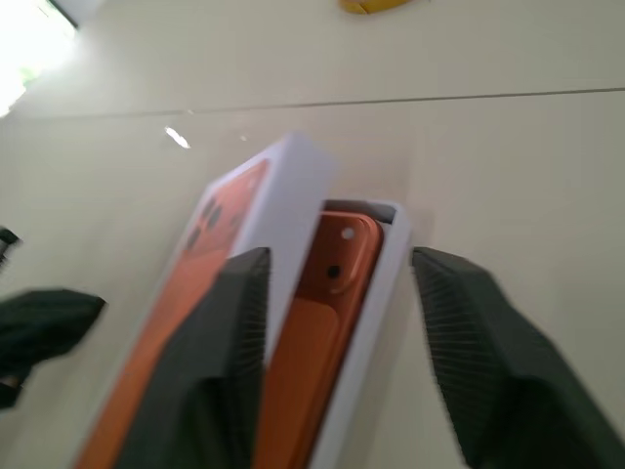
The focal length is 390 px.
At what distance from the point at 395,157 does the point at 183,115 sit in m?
0.235

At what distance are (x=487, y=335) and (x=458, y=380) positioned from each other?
0.015 meters

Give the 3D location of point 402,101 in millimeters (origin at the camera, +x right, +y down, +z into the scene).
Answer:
(61, -87, 247)

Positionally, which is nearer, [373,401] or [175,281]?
[373,401]

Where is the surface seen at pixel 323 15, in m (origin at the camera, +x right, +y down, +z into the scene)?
(0.014, -0.201, 0.349)

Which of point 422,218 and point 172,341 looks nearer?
point 172,341

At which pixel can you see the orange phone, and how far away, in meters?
(329, 284), 0.170 meters

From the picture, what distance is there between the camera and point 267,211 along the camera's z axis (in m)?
0.159

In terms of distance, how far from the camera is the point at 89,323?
16.7 centimetres

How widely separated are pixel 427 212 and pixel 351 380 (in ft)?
0.299

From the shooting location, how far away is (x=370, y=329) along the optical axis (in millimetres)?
167

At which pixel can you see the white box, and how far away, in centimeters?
(377, 284), 17.0 centimeters

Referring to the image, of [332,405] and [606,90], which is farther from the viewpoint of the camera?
[606,90]

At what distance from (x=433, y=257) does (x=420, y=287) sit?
0.035 feet

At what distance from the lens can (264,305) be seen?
0.093m

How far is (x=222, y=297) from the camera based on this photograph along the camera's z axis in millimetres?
73

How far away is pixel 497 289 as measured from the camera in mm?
74

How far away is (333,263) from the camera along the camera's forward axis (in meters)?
0.175

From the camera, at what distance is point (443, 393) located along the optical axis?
8.1cm
